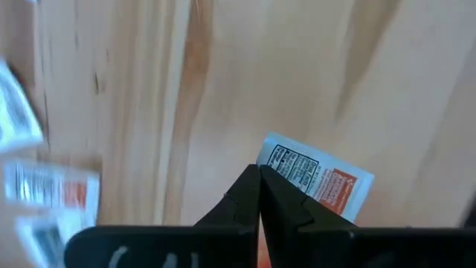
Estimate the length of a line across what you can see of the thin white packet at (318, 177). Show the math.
Actual span ~ 4.9 cm
Endpoints: (260, 150), (364, 199)
Span in pixels = sqrt((364 - 260)**2 + (199 - 150)**2) = 115 px
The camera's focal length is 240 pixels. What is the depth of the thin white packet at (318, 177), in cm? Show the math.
Depth = focal length * actual span / span in pixels = 240 * 4.9 / 115 = 10.2 cm
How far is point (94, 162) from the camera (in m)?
0.16
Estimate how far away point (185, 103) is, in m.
0.15
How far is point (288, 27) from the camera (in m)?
0.14
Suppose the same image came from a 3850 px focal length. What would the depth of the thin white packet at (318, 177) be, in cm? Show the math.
Depth = focal length * actual span / span in pixels = 3850 * 4.9 / 115 = 164.0 cm
